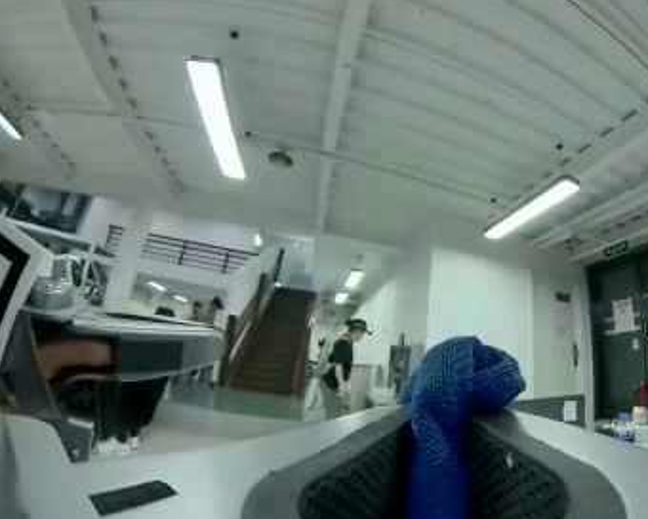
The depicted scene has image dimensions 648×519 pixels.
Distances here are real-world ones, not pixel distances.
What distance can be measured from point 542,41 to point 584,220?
200.2 centimetres

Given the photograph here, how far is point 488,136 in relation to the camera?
1.84m

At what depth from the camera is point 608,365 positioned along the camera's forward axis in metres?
2.29

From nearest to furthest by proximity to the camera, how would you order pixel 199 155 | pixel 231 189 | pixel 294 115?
pixel 294 115 < pixel 199 155 < pixel 231 189

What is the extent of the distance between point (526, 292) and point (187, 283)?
569.1cm

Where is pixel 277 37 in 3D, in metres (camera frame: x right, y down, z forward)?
(-0.387, -1.341, 1.625)

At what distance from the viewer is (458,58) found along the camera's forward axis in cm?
137.4

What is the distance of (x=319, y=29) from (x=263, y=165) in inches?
64.73

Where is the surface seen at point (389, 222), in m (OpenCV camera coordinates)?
(0.793, -0.469, 3.534)

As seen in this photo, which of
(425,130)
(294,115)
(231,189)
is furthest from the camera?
(231,189)

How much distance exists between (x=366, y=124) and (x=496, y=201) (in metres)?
1.55

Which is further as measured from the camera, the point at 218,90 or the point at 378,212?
the point at 378,212

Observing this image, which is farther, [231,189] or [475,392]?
[231,189]

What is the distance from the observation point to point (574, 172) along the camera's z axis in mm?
1640

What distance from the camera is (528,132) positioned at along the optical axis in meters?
1.65

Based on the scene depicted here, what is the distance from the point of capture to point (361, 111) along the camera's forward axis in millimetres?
2023

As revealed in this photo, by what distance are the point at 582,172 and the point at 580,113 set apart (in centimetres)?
50.5

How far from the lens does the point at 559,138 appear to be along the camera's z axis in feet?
5.13

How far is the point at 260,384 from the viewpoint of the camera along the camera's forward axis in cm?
515.8

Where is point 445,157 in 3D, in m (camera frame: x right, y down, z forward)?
(0.976, -0.891, 2.226)

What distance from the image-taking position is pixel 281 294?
5.71 metres

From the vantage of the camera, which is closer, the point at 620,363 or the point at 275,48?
the point at 275,48

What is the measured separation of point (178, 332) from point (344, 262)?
4601 millimetres
